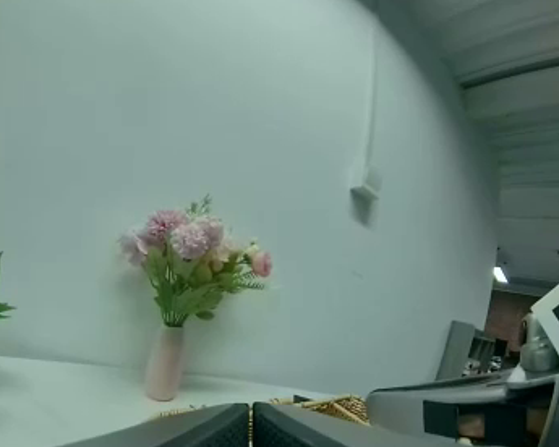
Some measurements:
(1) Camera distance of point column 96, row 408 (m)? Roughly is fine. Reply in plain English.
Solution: In this image, the depth of point column 96, row 408 is roughly 0.22 metres.
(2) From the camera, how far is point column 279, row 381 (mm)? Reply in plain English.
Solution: Measured from the camera, point column 279, row 381 is 557 millimetres away.
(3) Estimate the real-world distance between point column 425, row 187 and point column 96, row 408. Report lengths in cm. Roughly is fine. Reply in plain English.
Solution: The straight-line distance between point column 425, row 187 and point column 96, row 408 is 132 centimetres.
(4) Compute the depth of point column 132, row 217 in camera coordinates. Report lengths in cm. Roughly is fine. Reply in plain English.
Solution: In this image, the depth of point column 132, row 217 is roughly 42 centimetres.
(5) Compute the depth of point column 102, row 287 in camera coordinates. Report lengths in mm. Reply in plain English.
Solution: The distance from the camera to point column 102, row 287 is 370 millimetres.
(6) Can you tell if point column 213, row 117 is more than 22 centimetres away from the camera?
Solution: yes
